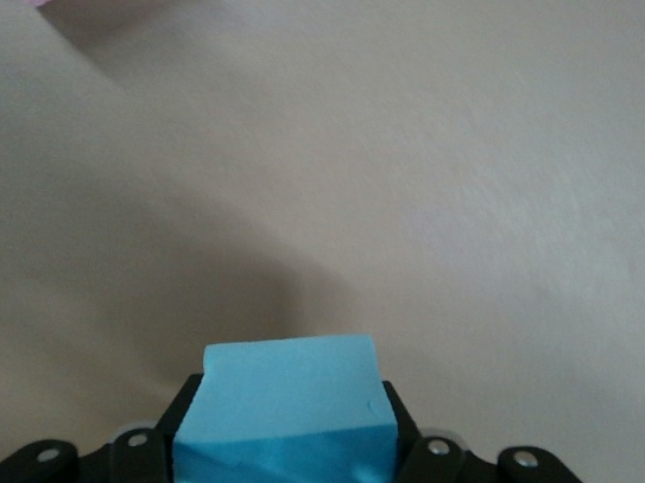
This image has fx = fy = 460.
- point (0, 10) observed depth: 7.3 in
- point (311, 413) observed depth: 4.8 in
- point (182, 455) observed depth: 4.5 in
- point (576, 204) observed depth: 8.2 in
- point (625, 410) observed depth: 9.2 in
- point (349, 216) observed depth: 8.2 in
